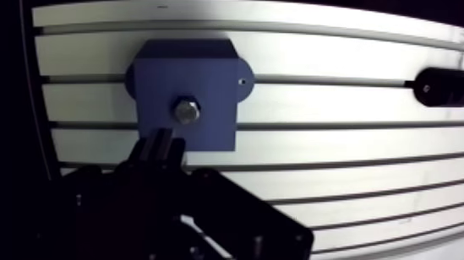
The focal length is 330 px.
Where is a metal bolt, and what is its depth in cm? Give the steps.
Position in the image: (186, 109)
Edge pixels: (178, 102), (196, 120)
Size in the image = sqrt((196 - 178)^2 + (120 - 102)^2) = 25 px
Real size ≈ 1.8 cm
Depth = focal length * real size / size in the image = 330 * 1.8 / 25 = 23.8 cm
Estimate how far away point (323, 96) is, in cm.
31.6
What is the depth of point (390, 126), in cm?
34.0
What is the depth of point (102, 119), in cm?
31.1
